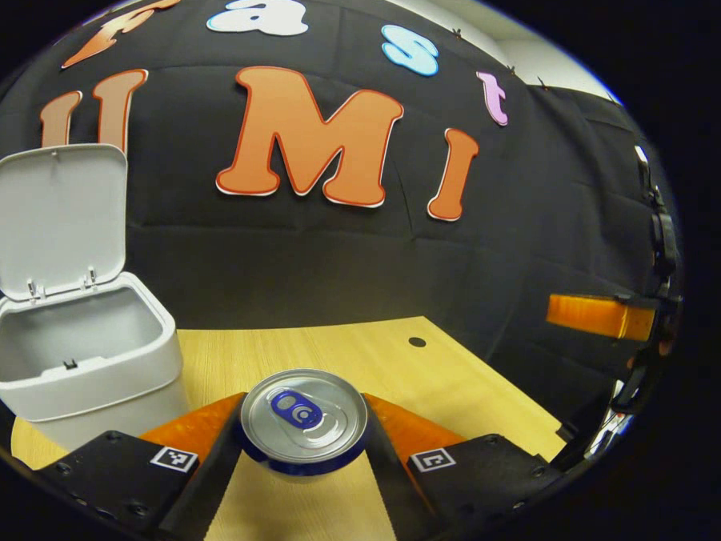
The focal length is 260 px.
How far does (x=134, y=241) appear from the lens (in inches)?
14.32

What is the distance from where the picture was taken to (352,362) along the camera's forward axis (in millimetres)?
616

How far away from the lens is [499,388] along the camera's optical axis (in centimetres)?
57.5

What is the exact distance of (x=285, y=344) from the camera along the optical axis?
62.4cm

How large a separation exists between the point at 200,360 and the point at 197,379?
0.068 m

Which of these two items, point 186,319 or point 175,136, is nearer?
point 175,136

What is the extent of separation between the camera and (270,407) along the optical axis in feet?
0.309

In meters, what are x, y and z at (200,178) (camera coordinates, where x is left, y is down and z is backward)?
(0.285, -0.202, -0.379)

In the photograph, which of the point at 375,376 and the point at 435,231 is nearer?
the point at 375,376

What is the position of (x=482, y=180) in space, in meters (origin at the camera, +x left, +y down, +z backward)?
(-0.420, -0.332, -0.740)

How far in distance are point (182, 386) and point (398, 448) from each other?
22.6 centimetres

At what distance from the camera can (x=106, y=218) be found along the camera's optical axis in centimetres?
19.5

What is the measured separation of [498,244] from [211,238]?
97.3cm

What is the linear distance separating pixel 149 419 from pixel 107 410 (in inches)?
2.10

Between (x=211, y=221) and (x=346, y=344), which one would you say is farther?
(x=346, y=344)

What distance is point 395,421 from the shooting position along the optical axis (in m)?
0.096

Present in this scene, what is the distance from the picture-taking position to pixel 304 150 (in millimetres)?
444
